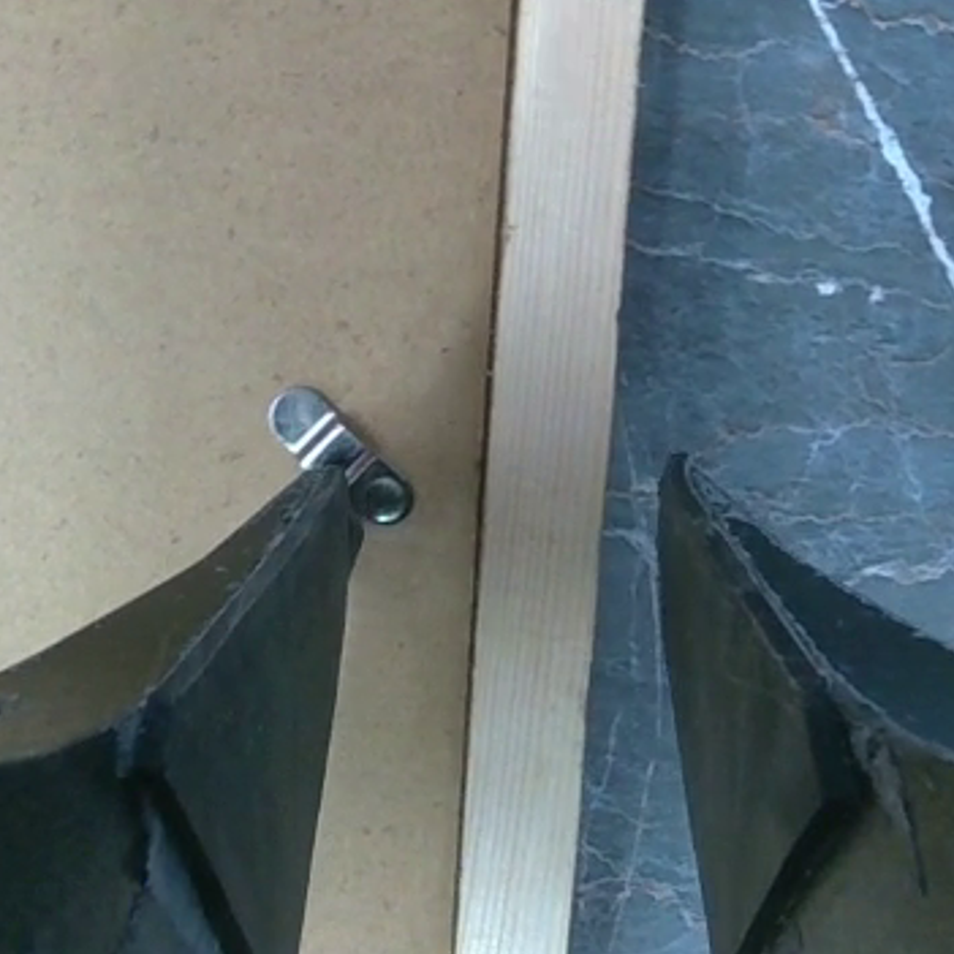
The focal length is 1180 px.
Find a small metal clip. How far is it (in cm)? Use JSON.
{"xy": [313, 430], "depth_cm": 15.8}
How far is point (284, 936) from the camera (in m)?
0.104
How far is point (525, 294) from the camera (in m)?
0.152
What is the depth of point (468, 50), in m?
0.154
